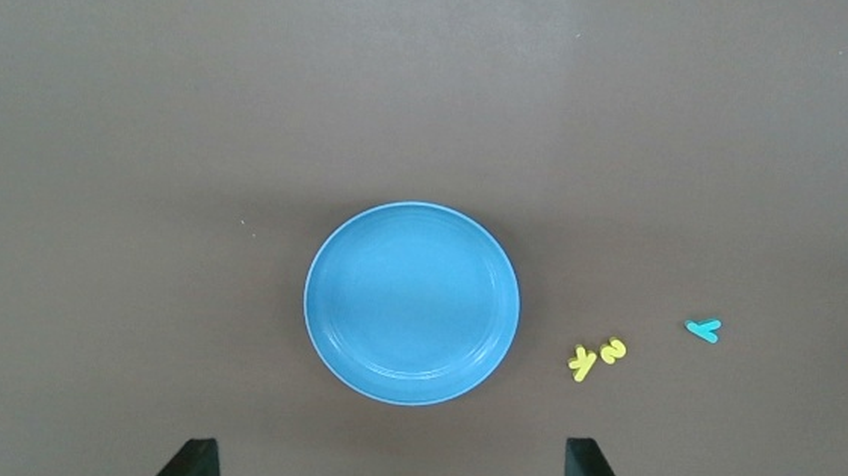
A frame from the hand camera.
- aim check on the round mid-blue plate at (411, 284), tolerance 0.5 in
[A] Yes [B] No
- B
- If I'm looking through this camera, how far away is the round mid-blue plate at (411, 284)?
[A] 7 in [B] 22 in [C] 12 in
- B
